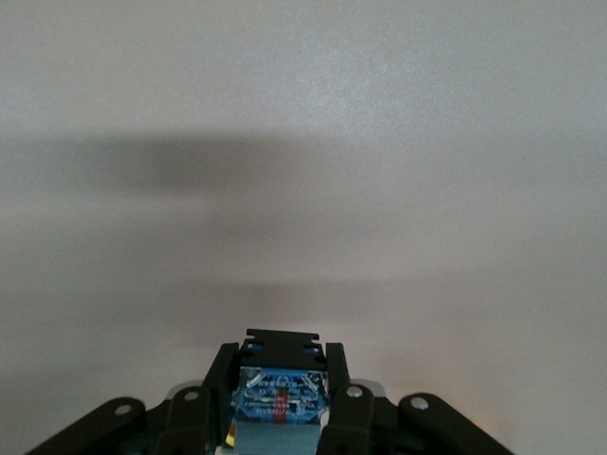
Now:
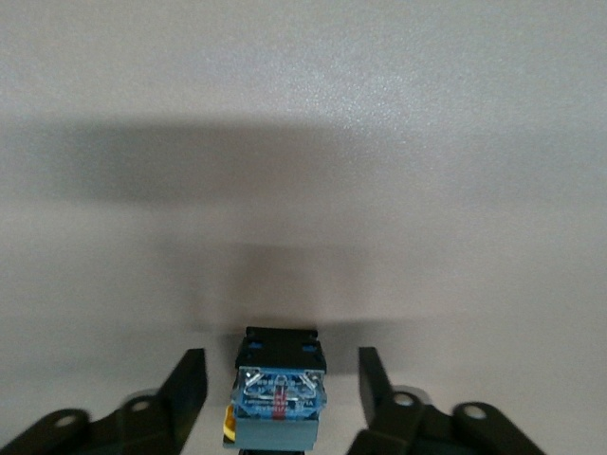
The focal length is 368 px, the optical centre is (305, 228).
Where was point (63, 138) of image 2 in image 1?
[173, 148]
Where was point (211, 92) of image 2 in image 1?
[274, 115]
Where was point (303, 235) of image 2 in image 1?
[334, 210]
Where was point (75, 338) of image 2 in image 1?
[174, 288]
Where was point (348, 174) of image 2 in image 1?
[364, 168]
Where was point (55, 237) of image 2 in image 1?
[164, 215]
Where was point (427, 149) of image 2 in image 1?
[417, 149]
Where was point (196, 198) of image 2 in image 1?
[262, 186]
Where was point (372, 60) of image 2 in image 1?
[379, 91]
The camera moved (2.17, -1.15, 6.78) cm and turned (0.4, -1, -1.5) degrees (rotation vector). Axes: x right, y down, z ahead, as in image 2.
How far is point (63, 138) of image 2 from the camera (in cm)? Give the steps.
In image 1: (173, 148)
Lens distortion: small
Corrected for the turn = (173, 148) rotated by (-0.4, 1, 1.5) degrees = (182, 148)
Shift in x = 182 − 63 = 119 px
Pixels from centre = 182 − 305 = -123 px
Depth = (focal length × move right − pixels from centre × move ahead) ÷ shift = (368 × 2.17 − (-123) × 6.78) ÷ 119 = (798.56 − (-833.94)) ÷ 119 = 1632.5 ÷ 119 = 13.7 cm
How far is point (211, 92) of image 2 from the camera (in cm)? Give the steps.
In image 1: (274, 115)
Lens distortion: small
Corrected for the turn = (274, 115) rotated by (-0.4, 1, 1.5) degrees = (283, 117)
Shift in x = 283 − 211 = 72 px
Pixels from centre = 283 − 305 = -22 px
Depth = (focal length × move right − pixels from centre × move ahead) ÷ shift = (368 × 2.17 − (-22) × 6.78) ÷ 72 = (798.56 − (-149.16)) ÷ 72 = 947.72 ÷ 72 = 13.2 cm
